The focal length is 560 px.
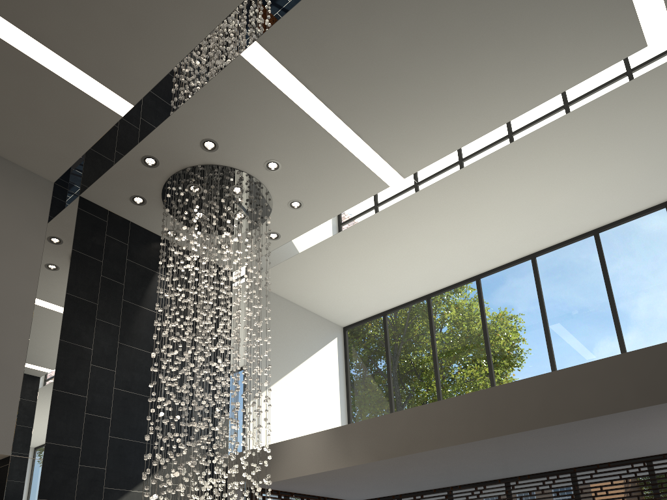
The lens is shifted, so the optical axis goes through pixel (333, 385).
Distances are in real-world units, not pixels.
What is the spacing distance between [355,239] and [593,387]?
3.91 meters

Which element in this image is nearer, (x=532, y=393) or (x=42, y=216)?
(x=532, y=393)

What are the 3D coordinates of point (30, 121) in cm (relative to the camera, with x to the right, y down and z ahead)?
(-298, -259, 552)

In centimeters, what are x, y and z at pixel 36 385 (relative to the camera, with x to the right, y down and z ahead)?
(-298, 1, 563)

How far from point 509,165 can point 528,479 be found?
3882 millimetres

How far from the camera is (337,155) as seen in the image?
611 cm

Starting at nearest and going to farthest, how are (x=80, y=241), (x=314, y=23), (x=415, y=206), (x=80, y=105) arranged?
(x=314, y=23) → (x=80, y=105) → (x=80, y=241) → (x=415, y=206)

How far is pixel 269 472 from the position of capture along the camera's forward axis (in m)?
7.21

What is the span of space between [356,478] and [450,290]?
3.58m

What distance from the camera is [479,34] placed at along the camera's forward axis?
4824 millimetres

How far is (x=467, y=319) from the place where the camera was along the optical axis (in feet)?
28.1

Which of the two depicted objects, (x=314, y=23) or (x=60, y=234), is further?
(x=60, y=234)

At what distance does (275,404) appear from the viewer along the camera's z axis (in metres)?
8.30

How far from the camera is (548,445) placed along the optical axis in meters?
5.78

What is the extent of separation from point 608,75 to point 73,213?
5.76m

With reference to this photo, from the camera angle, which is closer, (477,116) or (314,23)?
(314,23)

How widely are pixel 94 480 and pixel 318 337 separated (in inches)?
183

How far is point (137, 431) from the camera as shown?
6.39 metres

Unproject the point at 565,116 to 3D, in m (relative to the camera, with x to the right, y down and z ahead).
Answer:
(2.37, -2.74, 5.72)

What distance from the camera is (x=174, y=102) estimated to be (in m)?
5.37

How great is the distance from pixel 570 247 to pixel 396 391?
10.9 feet

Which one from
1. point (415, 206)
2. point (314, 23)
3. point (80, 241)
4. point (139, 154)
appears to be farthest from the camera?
point (415, 206)

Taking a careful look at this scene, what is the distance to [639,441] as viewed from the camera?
18.9 feet
